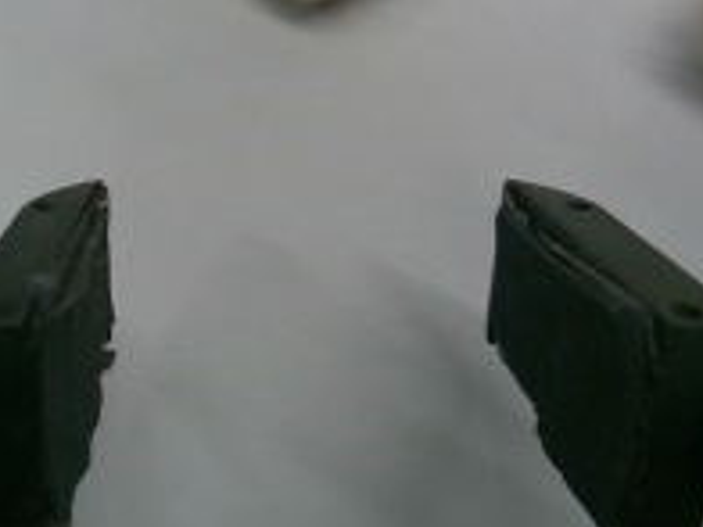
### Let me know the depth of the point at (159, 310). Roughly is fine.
The camera is 13 centimeters from the point at (159, 310).

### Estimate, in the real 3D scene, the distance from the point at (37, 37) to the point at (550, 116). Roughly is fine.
Somewhere around 10 centimeters.

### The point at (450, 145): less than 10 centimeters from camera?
No

